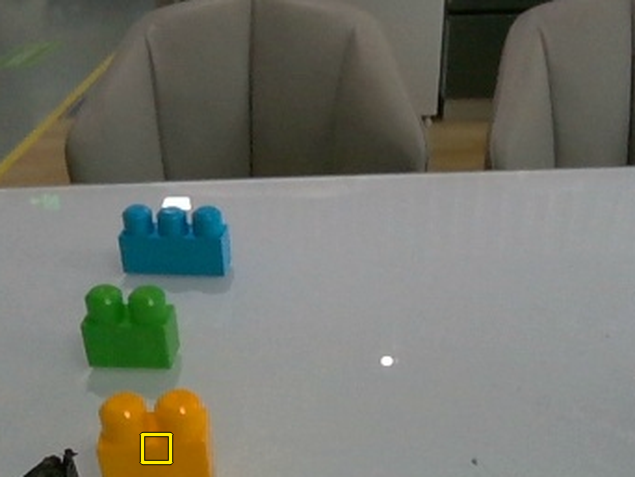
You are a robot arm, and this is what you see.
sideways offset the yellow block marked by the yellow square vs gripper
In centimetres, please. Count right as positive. -8.6
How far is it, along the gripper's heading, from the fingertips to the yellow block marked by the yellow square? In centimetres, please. 24.5
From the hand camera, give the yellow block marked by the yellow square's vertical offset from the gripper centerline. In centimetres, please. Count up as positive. -22.2
